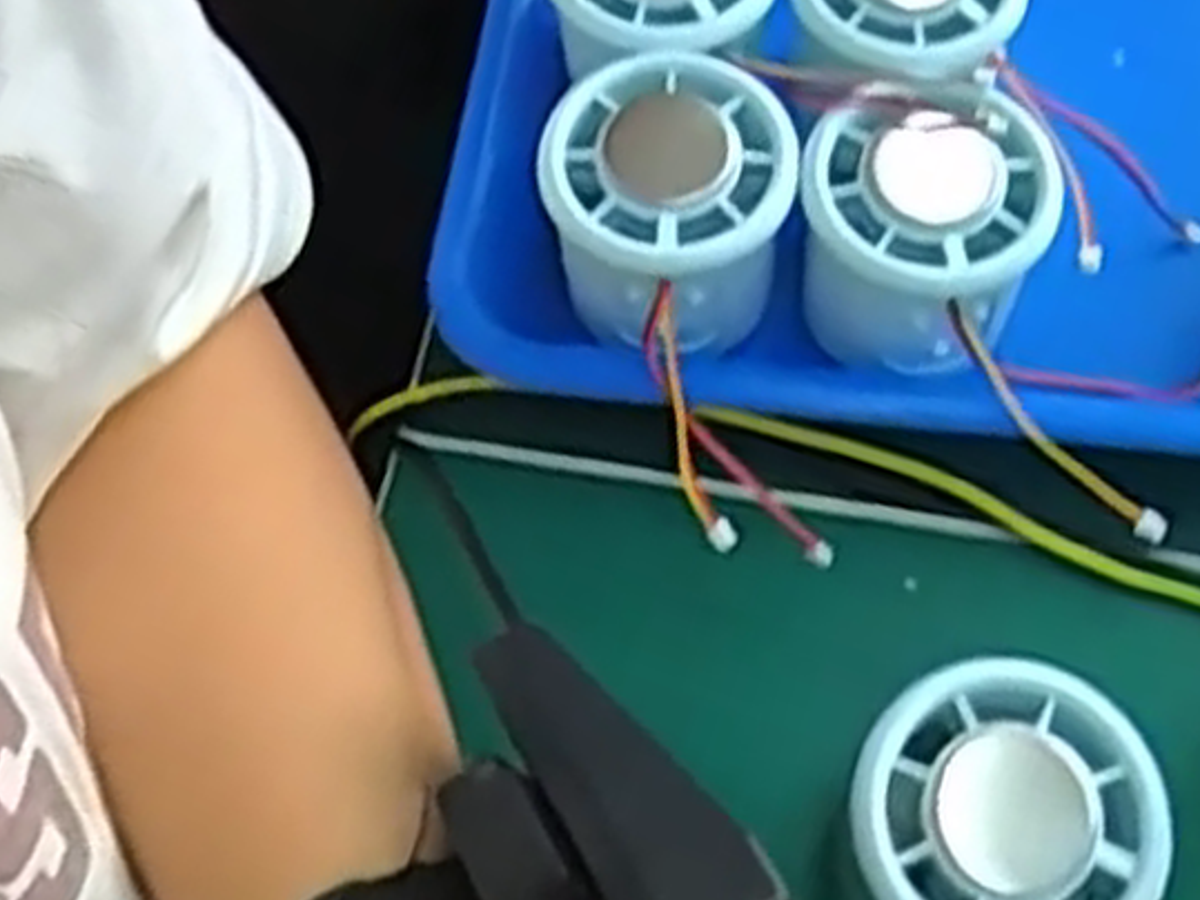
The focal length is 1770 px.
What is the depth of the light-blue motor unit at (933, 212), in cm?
40.4
